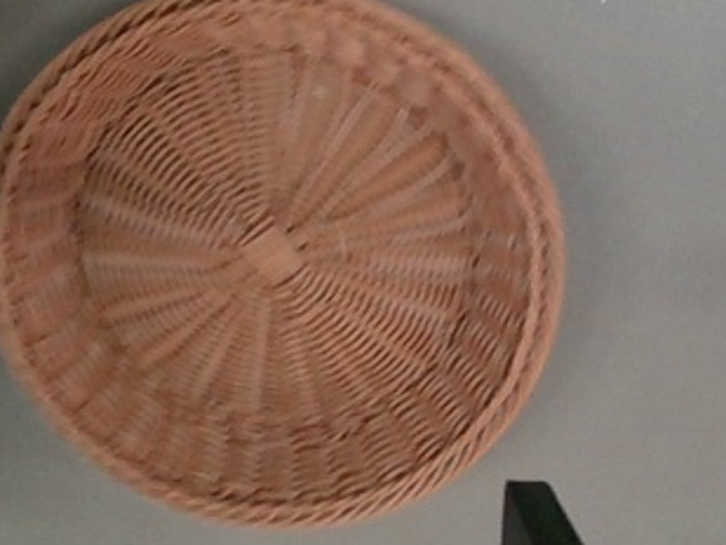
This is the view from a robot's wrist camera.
Please give distance of the basket at [269, 254] from point [132, 224]. Measure in metres.
Roughly 0.08 metres.
how far away is the basket at [269, 254] from the camera in this shot
Measure in metres.
Roughly 0.49 metres.
what is distance of point [22, 402] to the camera
Measure in metres.
Roughly 0.55 metres.
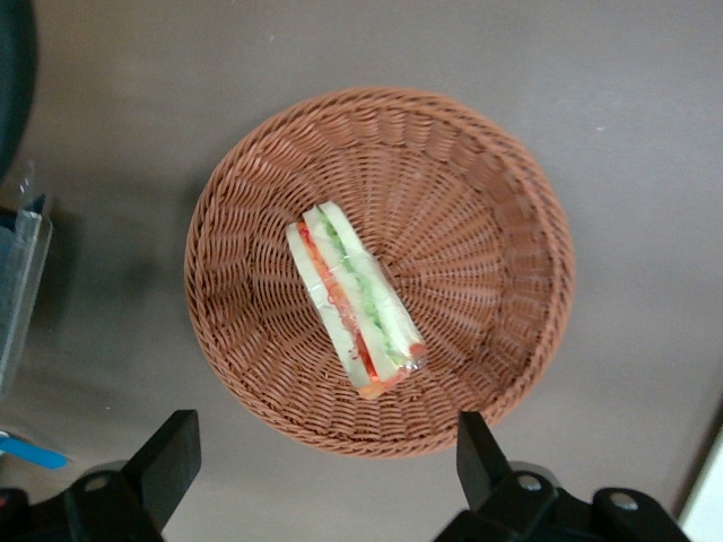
Please give distance of the round reddish-brown wicker basket at [497, 202] from the sandwich at [356, 299]. Measure in metres.
Roughly 0.14 metres.
how far away is the sandwich at [356, 299] from the camera in this shot
Measure in metres.
Roughly 0.29 metres.
what is distance of point [356, 468] to the camera
Measure in metres.
Roughly 0.44 metres.
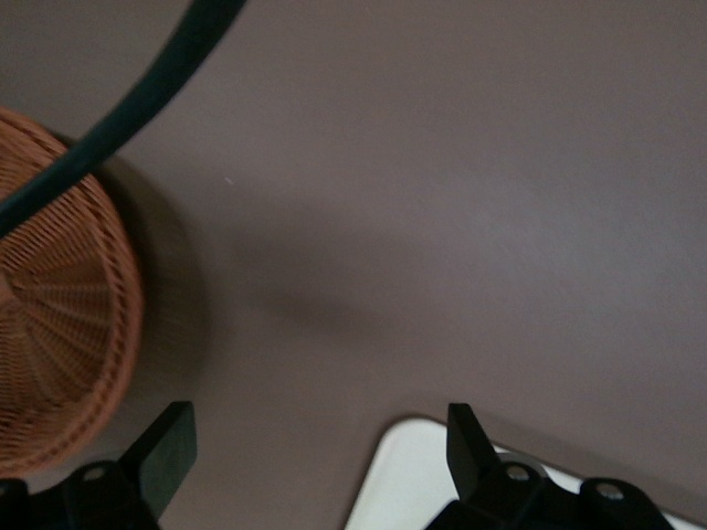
Please give distance of the tray at [388, 486] from the basket at [76, 331]. Measure in metres.
Roughly 0.29 metres.
how far away is the basket at [76, 331] from the camera in this shot
Measure in metres.
Roughly 0.35 metres.
what is distance of the tray at [388, 486] to the camera
Measure in metres.
Roughly 0.35 metres.
